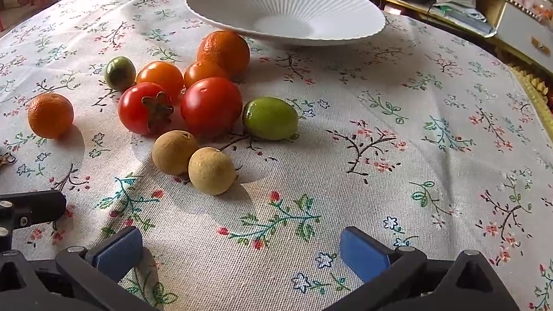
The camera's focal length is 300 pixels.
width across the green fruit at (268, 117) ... 1.3 inches.
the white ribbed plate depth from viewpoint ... 12.9 inches.
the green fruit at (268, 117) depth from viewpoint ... 6.9 inches.
